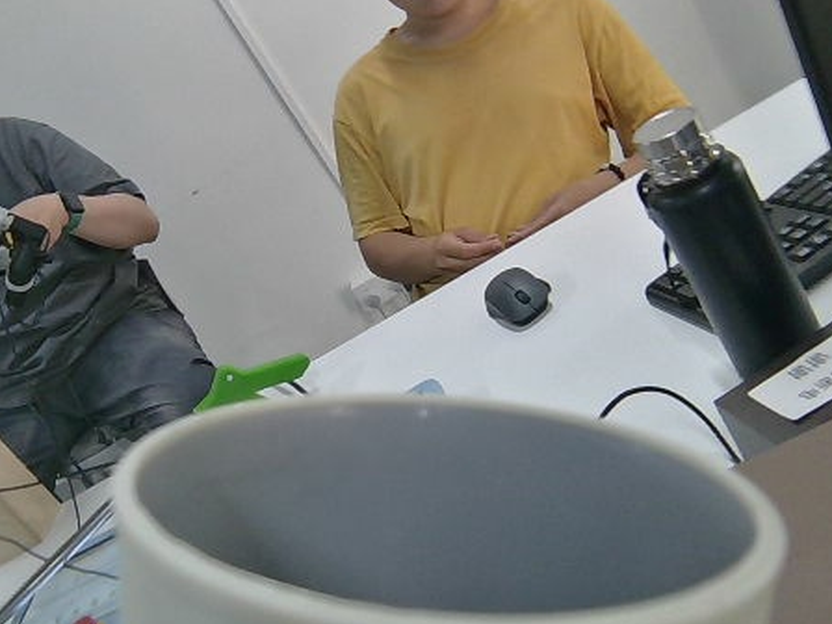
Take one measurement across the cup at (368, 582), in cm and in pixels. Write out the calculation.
True size ≈ 7.8 cm
Endpoints: (123, 582), (775, 582)
Size in the image = 775 - 123 = 652 px
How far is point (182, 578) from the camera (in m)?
0.090
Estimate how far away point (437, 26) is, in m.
1.367
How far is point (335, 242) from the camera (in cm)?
245.6
